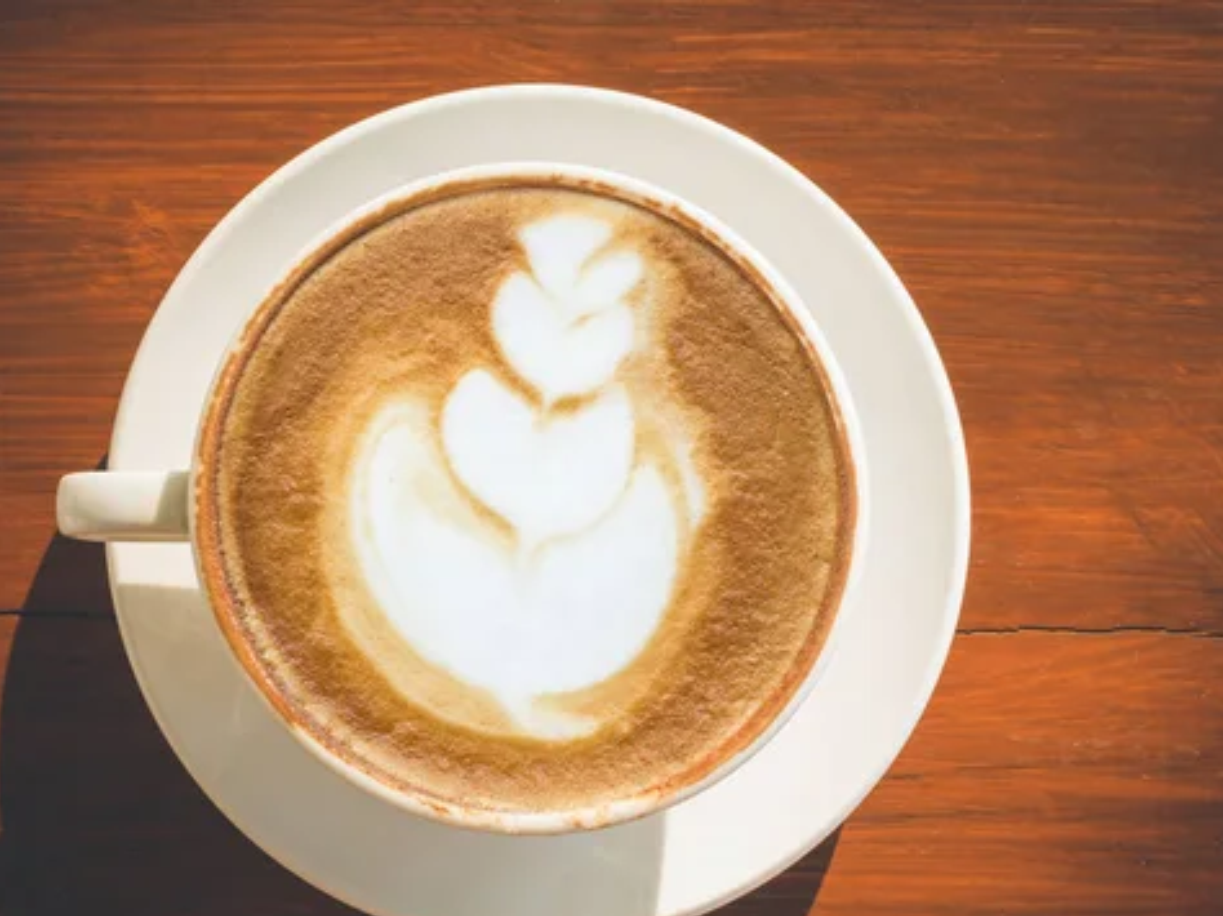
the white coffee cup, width 103 millimeters
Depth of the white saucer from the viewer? 384 millimeters
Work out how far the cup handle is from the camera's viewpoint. 350 millimeters
